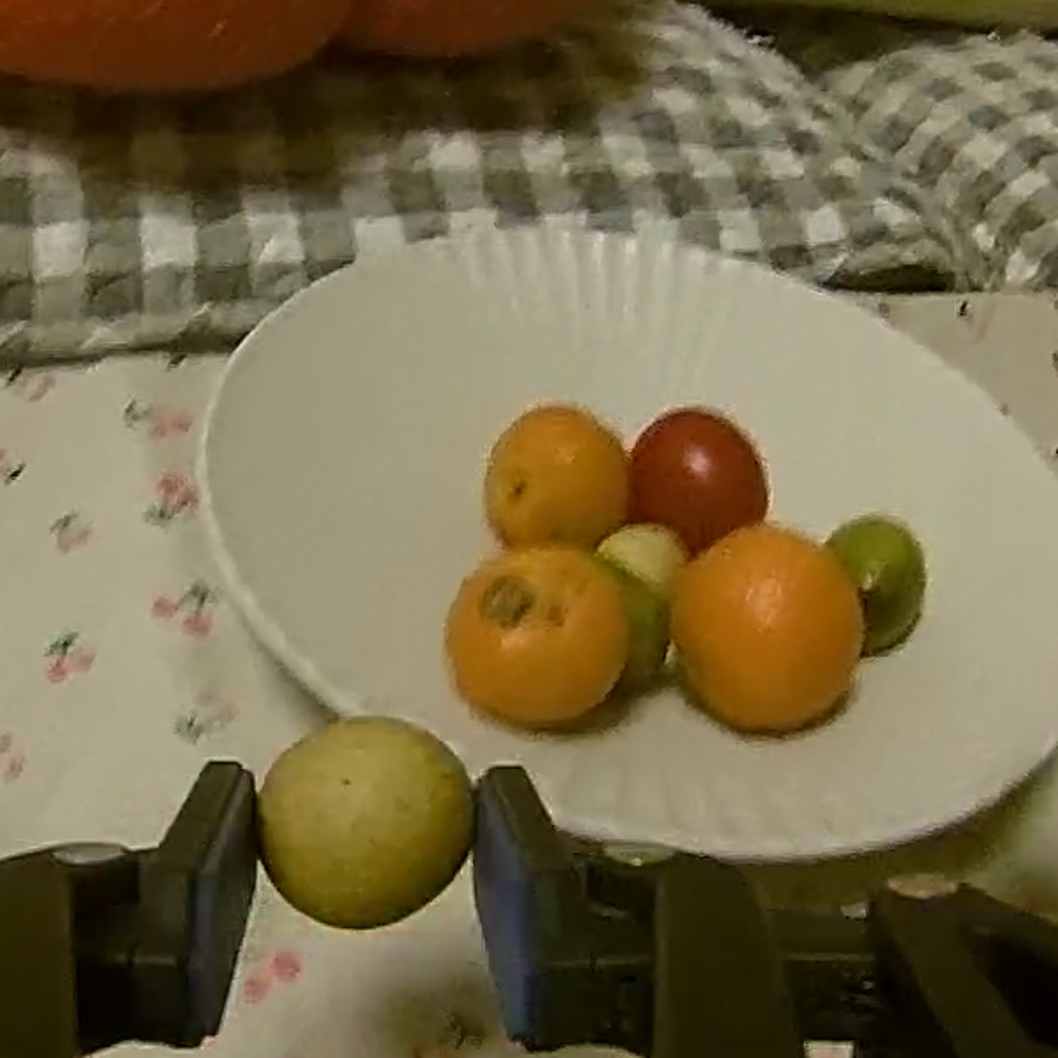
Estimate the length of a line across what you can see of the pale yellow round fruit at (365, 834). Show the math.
True span: about 2.4 cm
Endpoints: (365, 719), (365, 929)
Span in pixels = 929 - 719 = 210 px
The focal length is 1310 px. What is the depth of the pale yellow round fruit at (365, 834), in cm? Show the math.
Depth = focal length * true span / span in pixels = 1310 * 2.4 / 210 = 15.0 cm
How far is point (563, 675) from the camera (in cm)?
24.0
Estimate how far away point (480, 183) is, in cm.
39.8
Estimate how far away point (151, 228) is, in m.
0.37
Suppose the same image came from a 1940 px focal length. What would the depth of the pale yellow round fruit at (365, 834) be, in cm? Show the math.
Depth = focal length * true span / span in pixels = 1940 * 2.4 / 210 = 22.2 cm
